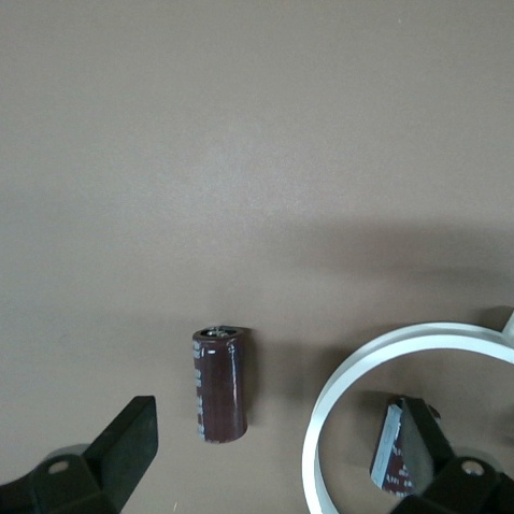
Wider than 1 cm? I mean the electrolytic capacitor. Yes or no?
Yes

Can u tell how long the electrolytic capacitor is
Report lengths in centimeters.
6.6 cm

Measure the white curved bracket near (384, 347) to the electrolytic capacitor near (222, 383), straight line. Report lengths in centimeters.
9.4 cm

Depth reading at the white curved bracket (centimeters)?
22.6 cm

